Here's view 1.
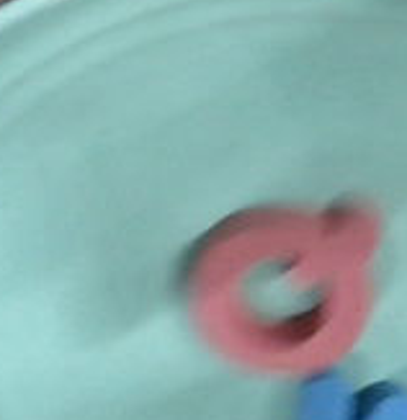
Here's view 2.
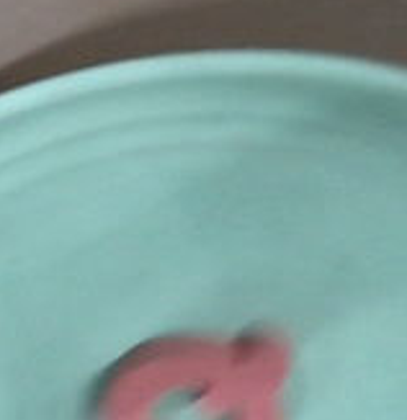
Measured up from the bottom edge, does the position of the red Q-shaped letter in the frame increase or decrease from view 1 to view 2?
Decrease.
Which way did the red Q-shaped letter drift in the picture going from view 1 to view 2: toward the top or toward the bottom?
Toward the bottom.
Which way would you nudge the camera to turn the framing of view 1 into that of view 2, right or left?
Right.
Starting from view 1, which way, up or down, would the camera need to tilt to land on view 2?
Up.
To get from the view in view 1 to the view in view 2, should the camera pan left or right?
Right.
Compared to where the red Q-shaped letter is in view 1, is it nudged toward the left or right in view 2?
Left.
